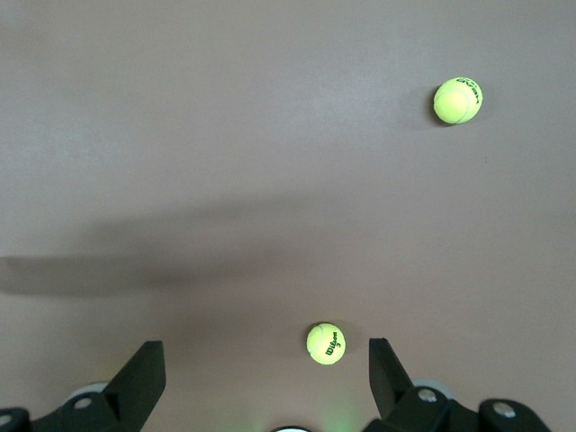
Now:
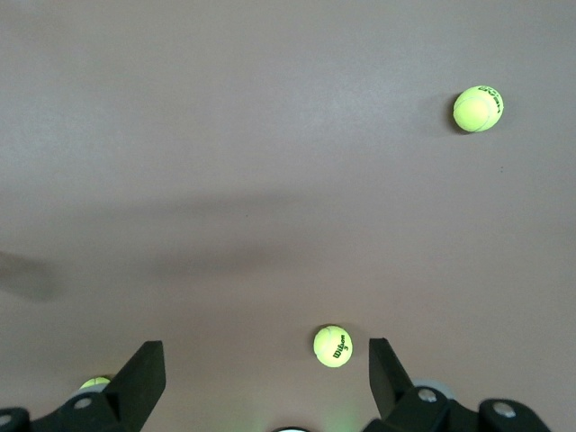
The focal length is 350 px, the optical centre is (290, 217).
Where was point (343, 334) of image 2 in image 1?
[335, 331]
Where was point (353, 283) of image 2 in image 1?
[343, 279]
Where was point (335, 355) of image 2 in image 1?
[327, 353]
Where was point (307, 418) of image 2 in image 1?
[305, 416]
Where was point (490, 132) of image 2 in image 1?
[472, 123]
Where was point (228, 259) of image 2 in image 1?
[218, 261]
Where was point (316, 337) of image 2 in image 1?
[309, 334]
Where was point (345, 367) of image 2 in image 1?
[338, 364]
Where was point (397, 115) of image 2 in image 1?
[378, 111]
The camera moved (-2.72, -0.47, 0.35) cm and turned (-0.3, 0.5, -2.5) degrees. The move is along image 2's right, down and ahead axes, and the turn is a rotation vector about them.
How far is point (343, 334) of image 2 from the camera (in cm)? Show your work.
In image 1: (335, 331)
Lens distortion: small
Without the rotation = (335, 331) rotated by (0.3, -0.5, 2.5) degrees = (327, 331)
Disparity in x = 327 − 343 = -16 px
Pixels from centre = 327 − 290 = 37 px
Depth = (focal length × move right − pixels from centre × move ahead) / disparity = (350 × (-2.72) − 37 × 0.35) / (-16) = (-952 − 12.95) / (-16) = -964.95 / (-16) = 60.3 cm
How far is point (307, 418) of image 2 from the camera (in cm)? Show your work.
In image 1: (305, 416)
Lens distortion: small
Without the rotation = (305, 416) rotated by (0.3, -0.5, 2.5) degrees = (293, 414)
Disparity in x = 293 − 307 = -14 px
Pixels from centre = 293 − 290 = 3 px
Depth = (focal length × move right − pixels from centre × move ahead) / disparity = (350 × (-2.72) − 3 × 0.35) / (-14) = (-952 − 1.05) / (-14) = -953.05 / (-14) = 68.1 cm
